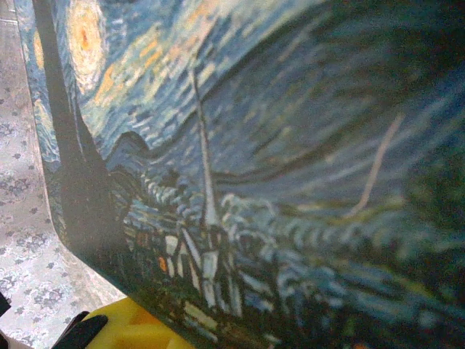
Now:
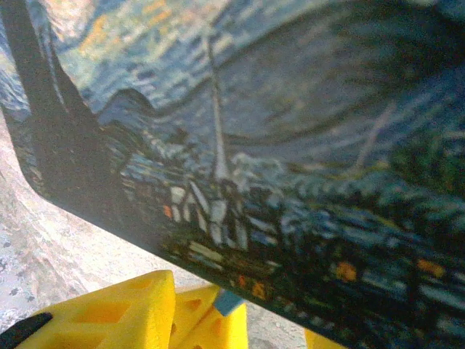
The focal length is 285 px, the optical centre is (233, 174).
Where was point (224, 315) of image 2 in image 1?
out of view
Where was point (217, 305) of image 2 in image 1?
out of view
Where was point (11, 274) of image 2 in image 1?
[66, 303]
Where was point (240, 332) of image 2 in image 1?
out of view
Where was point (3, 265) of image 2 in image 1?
[61, 294]
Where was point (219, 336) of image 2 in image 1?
out of view
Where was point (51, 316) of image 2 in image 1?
on the gripper
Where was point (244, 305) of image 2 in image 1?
out of view
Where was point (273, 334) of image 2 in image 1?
out of view
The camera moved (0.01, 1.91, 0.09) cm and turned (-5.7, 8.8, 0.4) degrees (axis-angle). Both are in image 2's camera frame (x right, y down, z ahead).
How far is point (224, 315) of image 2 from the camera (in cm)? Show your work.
Same point in image 1: out of view, so can't triangulate
Depth ≈ 11.1 cm
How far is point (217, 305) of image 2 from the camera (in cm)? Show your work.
Same point in image 1: out of view, so can't triangulate
Depth ≈ 11.1 cm
